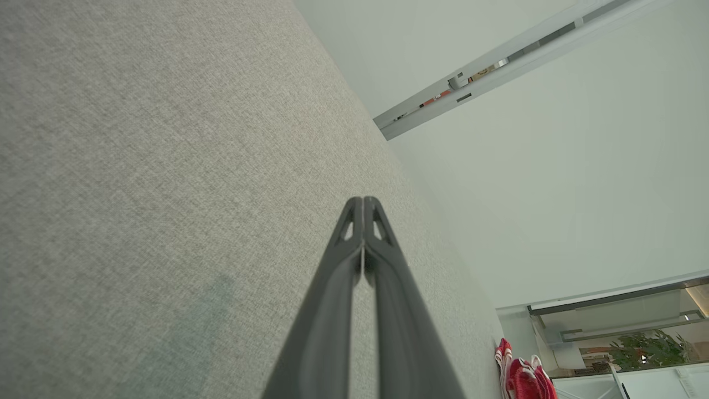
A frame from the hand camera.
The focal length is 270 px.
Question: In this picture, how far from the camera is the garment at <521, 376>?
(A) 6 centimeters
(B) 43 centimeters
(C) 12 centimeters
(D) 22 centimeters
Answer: (B) 43 centimeters

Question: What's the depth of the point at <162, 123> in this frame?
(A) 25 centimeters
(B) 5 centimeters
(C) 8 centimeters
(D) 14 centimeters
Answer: (D) 14 centimeters

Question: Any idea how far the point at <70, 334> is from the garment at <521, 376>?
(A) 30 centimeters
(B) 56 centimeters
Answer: (B) 56 centimeters

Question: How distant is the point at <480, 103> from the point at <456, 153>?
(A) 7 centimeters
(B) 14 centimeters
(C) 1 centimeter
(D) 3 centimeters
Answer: (B) 14 centimeters

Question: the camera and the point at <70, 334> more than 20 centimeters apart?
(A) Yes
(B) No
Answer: (B) No

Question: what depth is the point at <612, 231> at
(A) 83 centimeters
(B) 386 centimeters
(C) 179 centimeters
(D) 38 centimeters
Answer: (A) 83 centimeters

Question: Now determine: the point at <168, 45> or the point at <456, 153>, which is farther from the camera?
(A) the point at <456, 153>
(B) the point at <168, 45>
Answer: (A) the point at <456, 153>

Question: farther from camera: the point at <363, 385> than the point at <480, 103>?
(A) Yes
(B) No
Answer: (B) No

